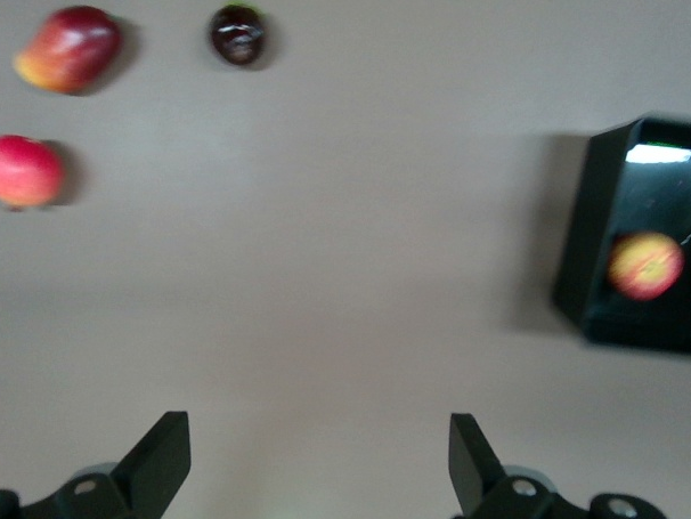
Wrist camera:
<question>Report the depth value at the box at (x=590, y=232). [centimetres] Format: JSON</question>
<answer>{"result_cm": 48.6}</answer>
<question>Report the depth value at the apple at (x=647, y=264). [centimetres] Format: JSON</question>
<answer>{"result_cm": 48.7}</answer>
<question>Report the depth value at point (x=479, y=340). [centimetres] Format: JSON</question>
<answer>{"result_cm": 57.8}</answer>
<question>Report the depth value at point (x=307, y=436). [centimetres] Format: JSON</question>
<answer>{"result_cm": 61.2}</answer>
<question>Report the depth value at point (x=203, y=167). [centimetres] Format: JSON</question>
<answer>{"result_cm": 54.1}</answer>
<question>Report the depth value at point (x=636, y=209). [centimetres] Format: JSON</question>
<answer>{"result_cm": 53.9}</answer>
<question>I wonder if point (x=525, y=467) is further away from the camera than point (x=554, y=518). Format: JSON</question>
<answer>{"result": true}</answer>
